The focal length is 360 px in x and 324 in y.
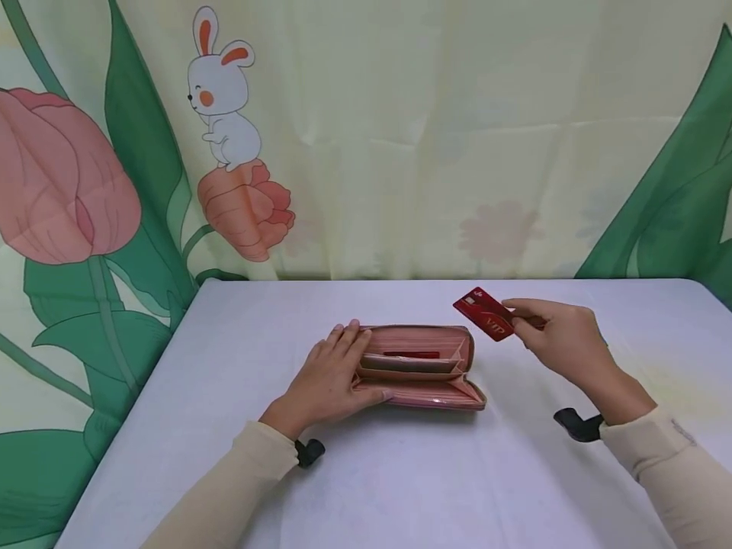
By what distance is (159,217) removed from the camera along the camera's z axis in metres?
0.66

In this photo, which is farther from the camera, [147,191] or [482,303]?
[147,191]

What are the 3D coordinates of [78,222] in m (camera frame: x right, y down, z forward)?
(-0.445, -0.090, 0.507)

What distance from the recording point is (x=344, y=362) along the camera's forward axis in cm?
48.6

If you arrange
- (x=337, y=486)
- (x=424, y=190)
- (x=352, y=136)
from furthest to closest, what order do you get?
(x=424, y=190) → (x=352, y=136) → (x=337, y=486)

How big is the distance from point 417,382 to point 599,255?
1.531 ft

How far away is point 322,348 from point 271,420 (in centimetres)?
14.4

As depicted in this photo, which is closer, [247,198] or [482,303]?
[482,303]

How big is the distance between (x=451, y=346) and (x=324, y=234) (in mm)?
351

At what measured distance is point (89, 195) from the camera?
1.681ft

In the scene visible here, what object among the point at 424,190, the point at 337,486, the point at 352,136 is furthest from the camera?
the point at 424,190

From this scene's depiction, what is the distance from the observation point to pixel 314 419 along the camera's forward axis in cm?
42.9

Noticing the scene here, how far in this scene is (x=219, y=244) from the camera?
77.0 centimetres

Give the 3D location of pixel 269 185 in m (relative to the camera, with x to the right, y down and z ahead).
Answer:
(-0.188, -0.191, 0.674)

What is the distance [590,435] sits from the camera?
0.43 m

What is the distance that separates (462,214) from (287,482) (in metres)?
0.57

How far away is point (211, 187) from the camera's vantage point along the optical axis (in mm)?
613

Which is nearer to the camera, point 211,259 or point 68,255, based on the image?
point 68,255

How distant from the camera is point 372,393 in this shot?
0.47 meters

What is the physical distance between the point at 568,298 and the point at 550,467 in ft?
1.24

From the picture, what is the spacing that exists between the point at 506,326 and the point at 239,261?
554 mm

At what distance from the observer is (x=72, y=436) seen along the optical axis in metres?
0.47

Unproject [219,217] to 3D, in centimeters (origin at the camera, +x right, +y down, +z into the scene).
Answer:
(-29.1, -12.4, 67.8)
